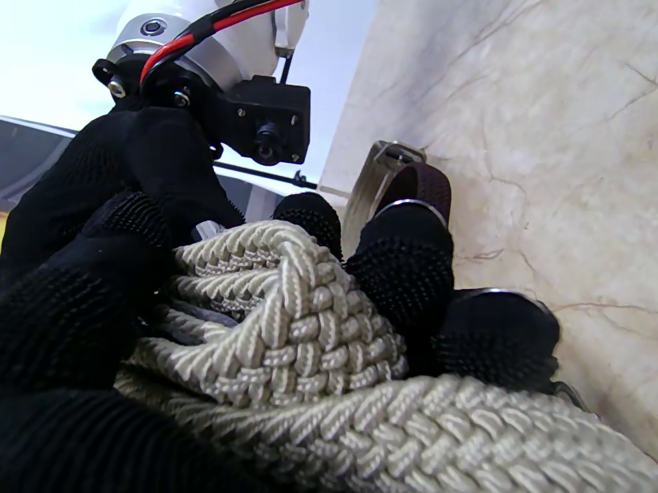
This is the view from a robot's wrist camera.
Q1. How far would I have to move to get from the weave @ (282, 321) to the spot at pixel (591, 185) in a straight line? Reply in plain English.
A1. I'd say 7.6 inches.

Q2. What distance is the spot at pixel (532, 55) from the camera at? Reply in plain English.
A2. Maybe 10.5 inches.

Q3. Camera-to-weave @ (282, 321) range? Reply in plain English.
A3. It's roughly 2.8 inches from the lens.

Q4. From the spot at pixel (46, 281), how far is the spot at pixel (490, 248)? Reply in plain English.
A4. roughly 9.8 inches

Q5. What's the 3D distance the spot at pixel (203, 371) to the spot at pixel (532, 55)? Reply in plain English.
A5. About 11.6 inches apart.

